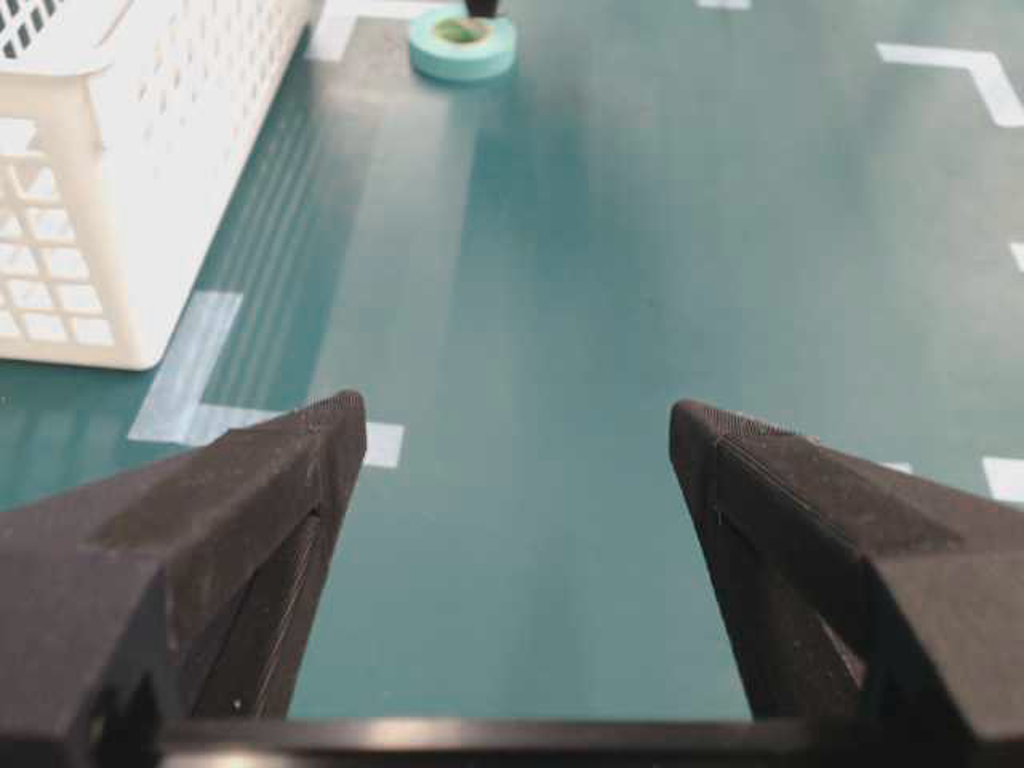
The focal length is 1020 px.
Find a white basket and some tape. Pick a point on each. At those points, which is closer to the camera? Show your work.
White basket: at (136, 100), depth ~ 28.5 cm
Tape: at (456, 48), depth ~ 48.6 cm
Compare the depths: 28.5 < 48.6
Closer: white basket
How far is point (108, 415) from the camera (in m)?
0.334
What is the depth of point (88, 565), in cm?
8.9
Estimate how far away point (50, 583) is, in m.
0.089
